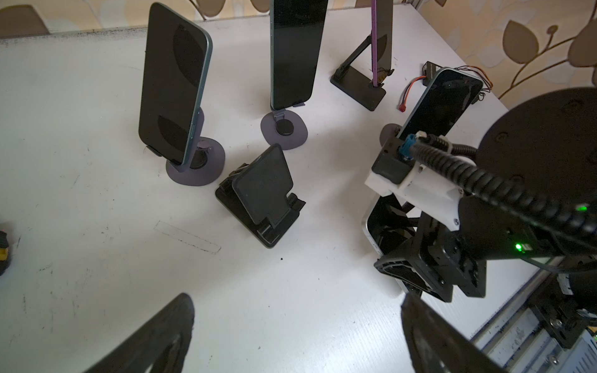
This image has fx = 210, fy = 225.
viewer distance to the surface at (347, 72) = 46.8 centimetres
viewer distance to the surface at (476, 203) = 18.5 centimetres
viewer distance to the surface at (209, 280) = 26.8 centimetres
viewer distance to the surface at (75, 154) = 29.7 centimetres
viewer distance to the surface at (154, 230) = 27.9 centimetres
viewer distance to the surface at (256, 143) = 36.1 centimetres
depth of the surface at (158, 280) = 25.8 centimetres
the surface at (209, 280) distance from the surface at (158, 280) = 5.8 centimetres
